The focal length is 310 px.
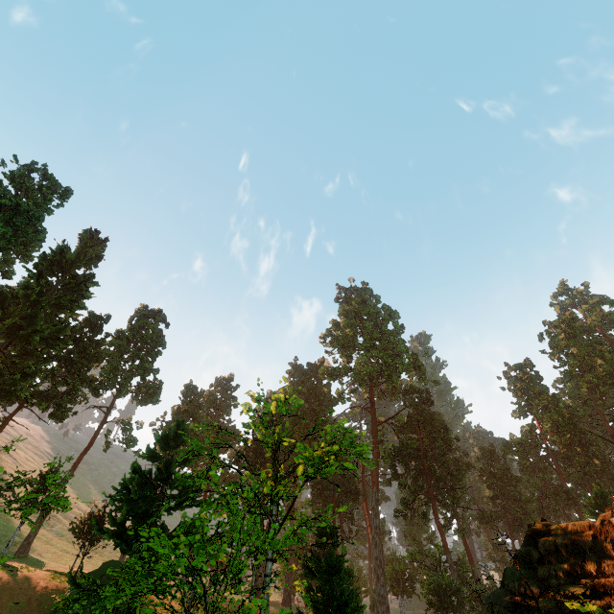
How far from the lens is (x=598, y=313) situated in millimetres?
60031

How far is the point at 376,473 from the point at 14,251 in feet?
187

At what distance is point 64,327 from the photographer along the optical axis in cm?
3183

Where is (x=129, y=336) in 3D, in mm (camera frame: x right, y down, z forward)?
(-24673, 4057, 42562)

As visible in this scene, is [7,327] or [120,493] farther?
[7,327]

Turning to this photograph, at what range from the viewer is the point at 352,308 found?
205 ft

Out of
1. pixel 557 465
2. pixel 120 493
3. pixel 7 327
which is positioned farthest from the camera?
pixel 557 465

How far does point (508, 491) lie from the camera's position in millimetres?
46781

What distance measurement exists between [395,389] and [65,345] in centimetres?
5063

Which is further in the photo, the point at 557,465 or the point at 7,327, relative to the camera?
the point at 557,465

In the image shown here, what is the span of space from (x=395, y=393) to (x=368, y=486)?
26.1 m

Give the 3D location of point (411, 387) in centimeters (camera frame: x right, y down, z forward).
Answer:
(1826, 1405, 5384)

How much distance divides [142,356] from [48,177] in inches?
1196

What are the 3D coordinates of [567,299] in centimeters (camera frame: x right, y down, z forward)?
(5536, -153, 6525)

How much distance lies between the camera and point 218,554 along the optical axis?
562 centimetres

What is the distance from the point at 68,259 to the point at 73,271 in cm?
152

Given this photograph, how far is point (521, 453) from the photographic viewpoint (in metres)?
49.0

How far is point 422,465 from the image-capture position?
44.9 m

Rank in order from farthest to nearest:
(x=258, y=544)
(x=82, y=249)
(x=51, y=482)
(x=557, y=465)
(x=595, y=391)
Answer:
(x=595, y=391), (x=557, y=465), (x=82, y=249), (x=51, y=482), (x=258, y=544)

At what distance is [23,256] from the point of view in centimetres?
3978

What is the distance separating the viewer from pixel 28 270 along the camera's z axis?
33.7 metres

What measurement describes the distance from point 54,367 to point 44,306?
7.76 meters
